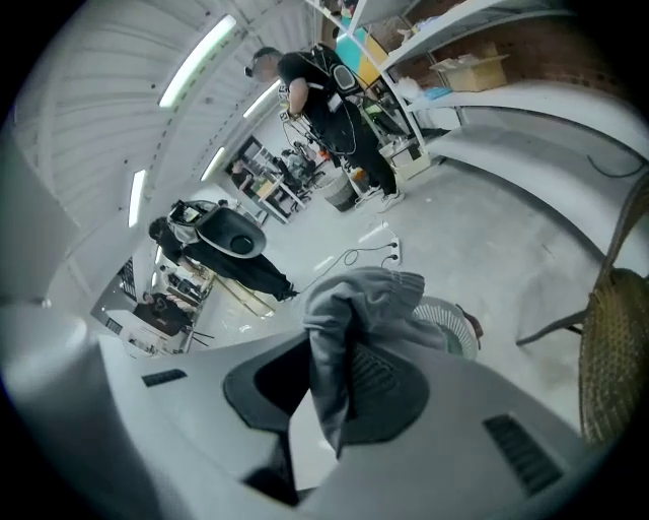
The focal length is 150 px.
Give the pixel coordinates of any basket.
Answer: [451, 326]
So how far is pixel [343, 232] from pixel [295, 262]? Reply in plain English.
Answer: A straight line from pixel [343, 232] to pixel [295, 262] would be 706 millimetres long.
How far is pixel [353, 161] from where the picture was taken? Reply in plain English.
Answer: Pixel [353, 161] sits 1073 millimetres from the camera.
